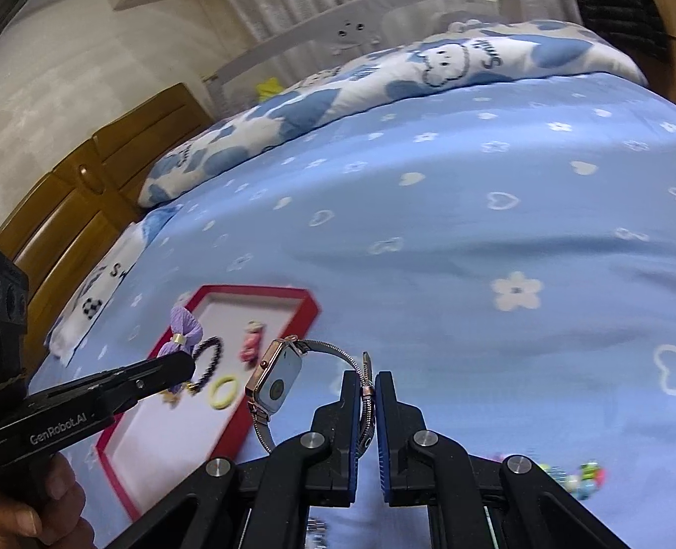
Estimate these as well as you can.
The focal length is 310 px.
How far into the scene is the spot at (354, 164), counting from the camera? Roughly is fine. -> Roughly 542 mm.
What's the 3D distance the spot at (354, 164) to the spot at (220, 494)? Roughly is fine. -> Roughly 553 mm.
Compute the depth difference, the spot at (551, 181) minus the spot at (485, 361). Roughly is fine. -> Roughly 101 mm.
